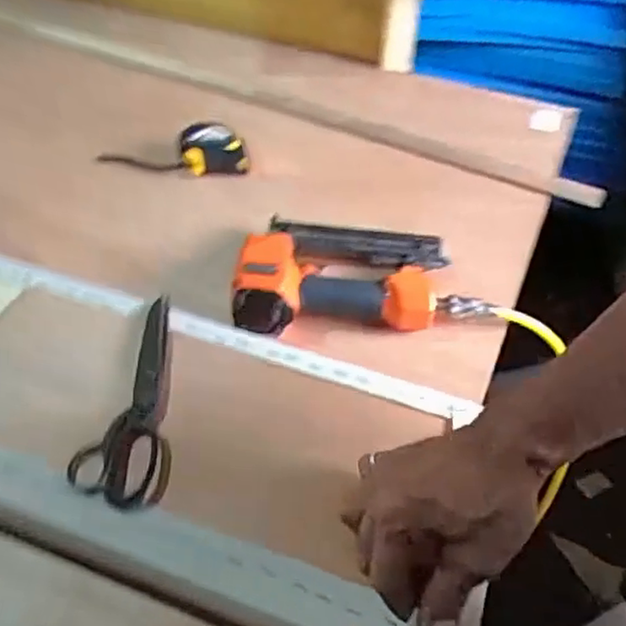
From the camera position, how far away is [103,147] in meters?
1.022

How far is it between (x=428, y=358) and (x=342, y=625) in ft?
0.957

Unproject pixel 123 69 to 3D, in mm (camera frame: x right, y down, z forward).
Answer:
(-301, -387, 1034)

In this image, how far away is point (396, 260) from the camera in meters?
0.688

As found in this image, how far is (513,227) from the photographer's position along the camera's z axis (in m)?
0.801

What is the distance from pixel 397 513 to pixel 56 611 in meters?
0.262

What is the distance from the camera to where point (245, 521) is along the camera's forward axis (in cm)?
45.1

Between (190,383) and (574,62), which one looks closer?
(190,383)

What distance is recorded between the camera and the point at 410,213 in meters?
0.817

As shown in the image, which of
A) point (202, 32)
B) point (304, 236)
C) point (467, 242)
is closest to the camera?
point (304, 236)

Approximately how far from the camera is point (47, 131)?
3.486ft

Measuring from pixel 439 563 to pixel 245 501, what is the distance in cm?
15.5

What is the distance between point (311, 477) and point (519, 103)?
2.383 feet

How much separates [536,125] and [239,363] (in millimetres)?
638

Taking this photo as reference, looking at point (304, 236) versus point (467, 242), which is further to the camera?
point (467, 242)

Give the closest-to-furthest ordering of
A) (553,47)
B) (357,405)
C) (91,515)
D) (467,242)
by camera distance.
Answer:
1. (91,515)
2. (357,405)
3. (467,242)
4. (553,47)

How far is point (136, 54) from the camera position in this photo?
1.046m

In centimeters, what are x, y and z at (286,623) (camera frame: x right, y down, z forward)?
(-1.6, 18.7, 39.2)

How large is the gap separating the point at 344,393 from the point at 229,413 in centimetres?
9.0

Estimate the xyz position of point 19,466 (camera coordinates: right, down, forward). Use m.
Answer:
(-0.201, 0.105, 0.445)

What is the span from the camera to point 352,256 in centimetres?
69.7

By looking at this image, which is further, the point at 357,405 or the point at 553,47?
the point at 553,47

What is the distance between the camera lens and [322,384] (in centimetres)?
51.4
